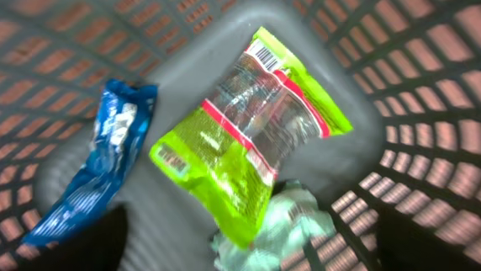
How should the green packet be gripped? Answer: Gently, without crushing or tearing it
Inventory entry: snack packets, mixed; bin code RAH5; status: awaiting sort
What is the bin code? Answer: RAH5
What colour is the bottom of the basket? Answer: Grey
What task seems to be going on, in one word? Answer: Picking
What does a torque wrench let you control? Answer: How tightly a fastener is turned
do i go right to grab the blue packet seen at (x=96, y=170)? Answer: No.
